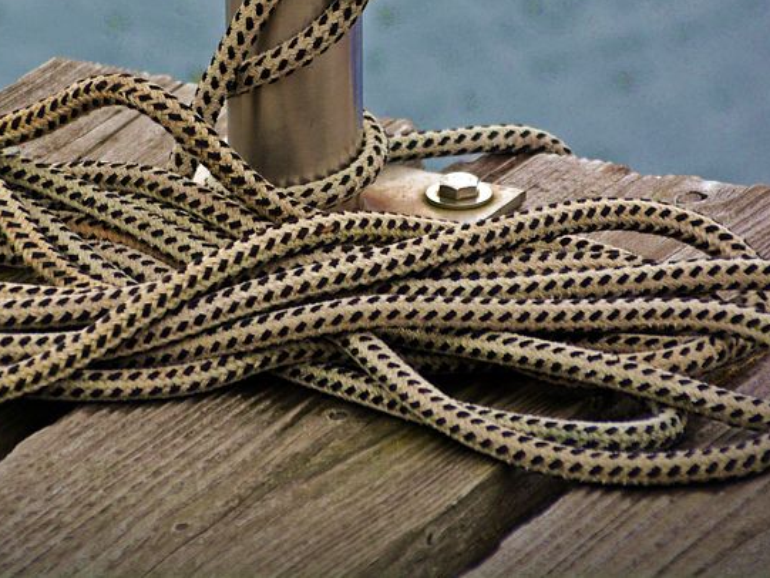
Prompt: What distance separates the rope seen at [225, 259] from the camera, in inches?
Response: 57.4 in

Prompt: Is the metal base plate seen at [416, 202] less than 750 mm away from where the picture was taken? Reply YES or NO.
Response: NO

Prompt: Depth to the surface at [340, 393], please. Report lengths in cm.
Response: 143.6 cm

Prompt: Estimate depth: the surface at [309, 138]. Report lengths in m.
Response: 1.577 m

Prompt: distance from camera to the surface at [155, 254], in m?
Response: 1.547 m

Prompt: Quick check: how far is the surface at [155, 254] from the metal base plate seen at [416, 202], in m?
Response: 0.171 m

